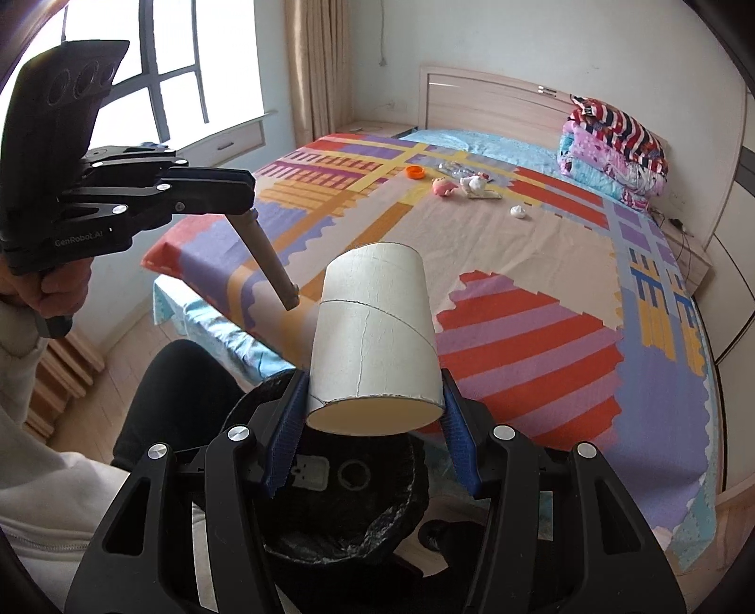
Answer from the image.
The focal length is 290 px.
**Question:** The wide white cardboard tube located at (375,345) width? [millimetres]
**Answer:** roughly 51 mm

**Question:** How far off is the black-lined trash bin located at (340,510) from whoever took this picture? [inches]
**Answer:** About 13.5 in from the camera.

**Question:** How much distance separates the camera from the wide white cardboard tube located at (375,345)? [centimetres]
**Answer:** I'd estimate 10.5 cm.

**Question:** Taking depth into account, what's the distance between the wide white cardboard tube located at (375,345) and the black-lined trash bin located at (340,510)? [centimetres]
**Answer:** They're about 37.1 cm apart.

